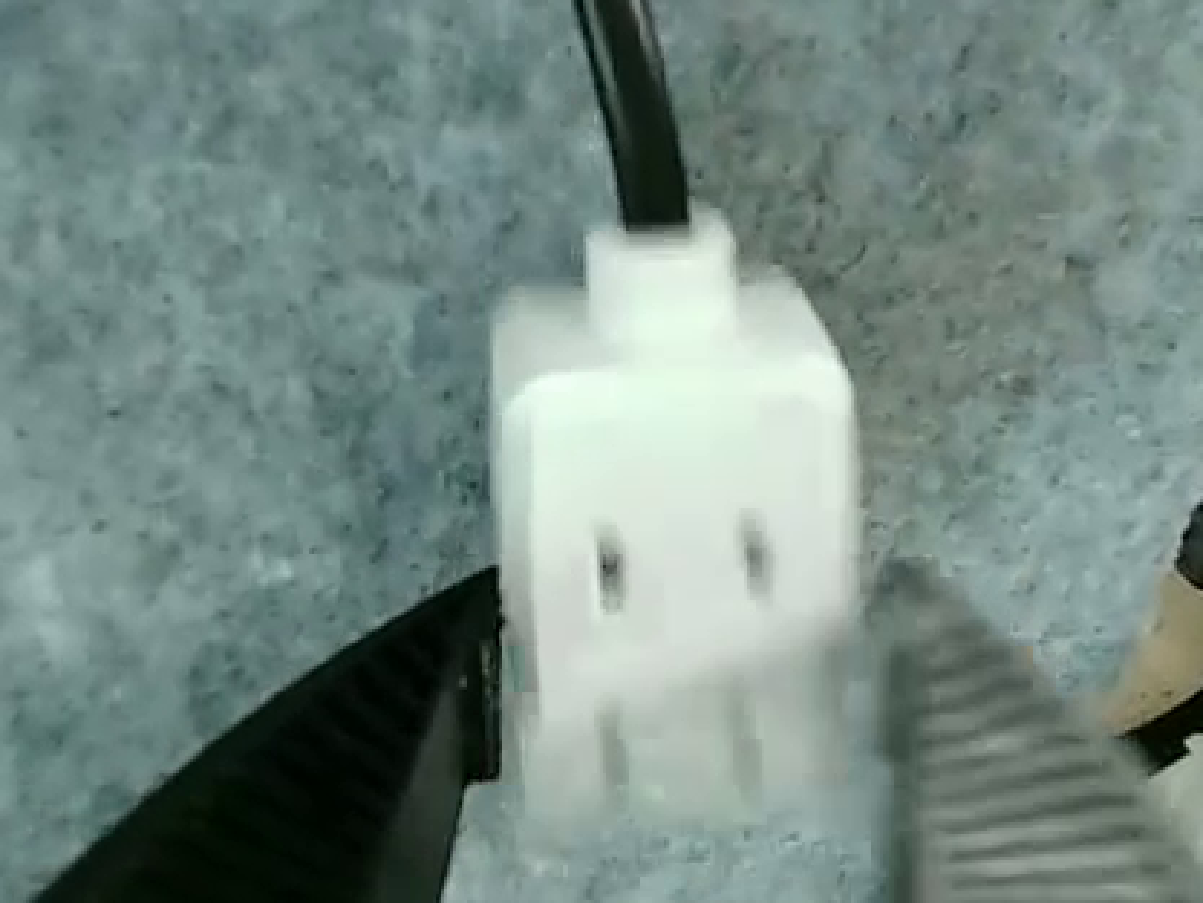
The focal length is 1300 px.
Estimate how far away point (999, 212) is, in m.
0.136
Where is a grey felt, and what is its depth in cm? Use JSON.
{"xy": [119, 96], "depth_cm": 10.0}
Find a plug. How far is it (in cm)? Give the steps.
Pixel: (676, 445)
Endpoints: (664, 230), (692, 815)
Span in the image = √((692 − 664)² + (815 − 230)²) = 586 px
Physical span ≈ 5.2 cm
Distance from the camera = focal length × physical span / span in the image = 1300 × 5.2 / 586 = 11.5 cm
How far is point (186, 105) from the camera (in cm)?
10.3
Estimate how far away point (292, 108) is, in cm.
10.5
